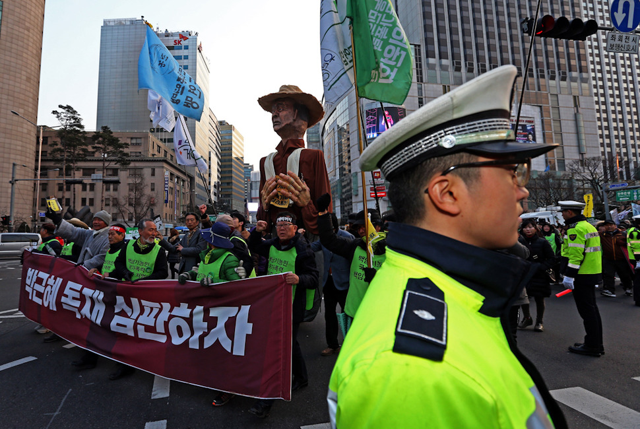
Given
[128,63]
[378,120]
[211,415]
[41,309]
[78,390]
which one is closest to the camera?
[211,415]

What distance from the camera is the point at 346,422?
65 centimetres

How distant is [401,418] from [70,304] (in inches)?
220

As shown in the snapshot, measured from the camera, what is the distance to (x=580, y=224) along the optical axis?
4.84 meters

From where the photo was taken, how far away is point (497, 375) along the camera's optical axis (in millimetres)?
639

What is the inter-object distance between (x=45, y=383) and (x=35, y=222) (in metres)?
56.6

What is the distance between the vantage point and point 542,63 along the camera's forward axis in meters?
56.4

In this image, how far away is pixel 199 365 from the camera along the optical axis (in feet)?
10.9

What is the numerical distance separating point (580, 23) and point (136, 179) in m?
64.0

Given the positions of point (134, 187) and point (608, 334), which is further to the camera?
point (134, 187)

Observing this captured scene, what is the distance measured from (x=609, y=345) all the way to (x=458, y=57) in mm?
59295

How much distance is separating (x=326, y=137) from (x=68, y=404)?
230 ft

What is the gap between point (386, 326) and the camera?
0.69 meters

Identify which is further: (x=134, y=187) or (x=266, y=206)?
(x=134, y=187)

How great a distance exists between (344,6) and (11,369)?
6193mm

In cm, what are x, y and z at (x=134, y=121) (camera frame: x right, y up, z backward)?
(-4254, 2123, -7575)

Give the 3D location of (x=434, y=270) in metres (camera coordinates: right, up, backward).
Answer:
(0.28, -0.14, -0.81)

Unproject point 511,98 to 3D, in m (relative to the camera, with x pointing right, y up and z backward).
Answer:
(0.59, 0.36, -1.01)

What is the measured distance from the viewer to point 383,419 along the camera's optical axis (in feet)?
2.00

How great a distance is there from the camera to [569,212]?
198 inches

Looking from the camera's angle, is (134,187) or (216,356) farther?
(134,187)

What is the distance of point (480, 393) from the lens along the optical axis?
0.59 metres

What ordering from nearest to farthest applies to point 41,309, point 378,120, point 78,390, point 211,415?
point 211,415, point 78,390, point 41,309, point 378,120
